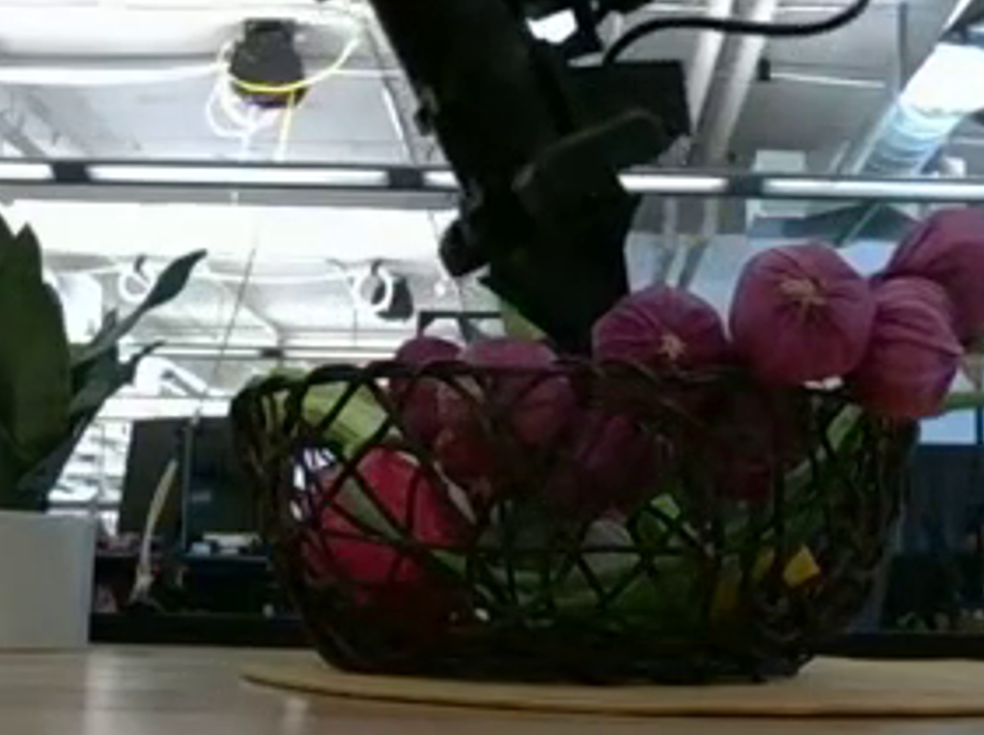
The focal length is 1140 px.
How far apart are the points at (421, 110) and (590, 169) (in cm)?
11.7
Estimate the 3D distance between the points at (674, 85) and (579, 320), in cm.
11.3
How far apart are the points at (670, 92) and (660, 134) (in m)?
0.085
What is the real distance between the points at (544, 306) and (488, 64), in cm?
11.1
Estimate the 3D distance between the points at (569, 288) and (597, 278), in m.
0.015
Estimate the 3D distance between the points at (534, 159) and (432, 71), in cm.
9.4
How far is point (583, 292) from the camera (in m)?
0.491
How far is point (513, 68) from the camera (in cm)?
48.0
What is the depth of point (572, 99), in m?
0.486
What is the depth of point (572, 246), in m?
0.489
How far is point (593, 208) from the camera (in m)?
0.469
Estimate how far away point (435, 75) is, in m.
0.481
